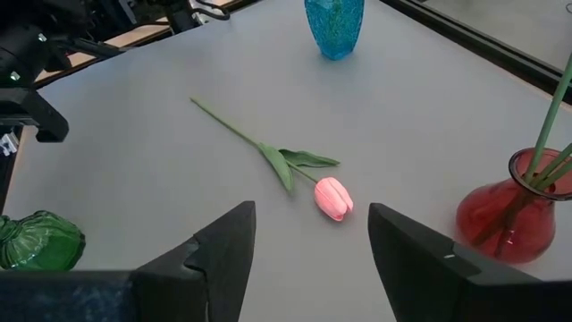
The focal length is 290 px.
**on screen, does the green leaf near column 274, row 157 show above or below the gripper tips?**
Above.

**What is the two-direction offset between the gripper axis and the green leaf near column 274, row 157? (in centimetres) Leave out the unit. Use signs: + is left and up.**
[2.6, -6.4]

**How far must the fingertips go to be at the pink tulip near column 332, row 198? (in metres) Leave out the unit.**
0.191

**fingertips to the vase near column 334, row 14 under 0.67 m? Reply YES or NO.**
YES.

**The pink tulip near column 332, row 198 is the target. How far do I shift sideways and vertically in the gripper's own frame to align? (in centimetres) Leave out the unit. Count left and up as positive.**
[-3.6, -8.2]

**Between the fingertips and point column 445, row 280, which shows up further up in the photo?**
The fingertips.

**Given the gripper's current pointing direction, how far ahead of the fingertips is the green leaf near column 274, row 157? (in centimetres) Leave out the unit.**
24.3

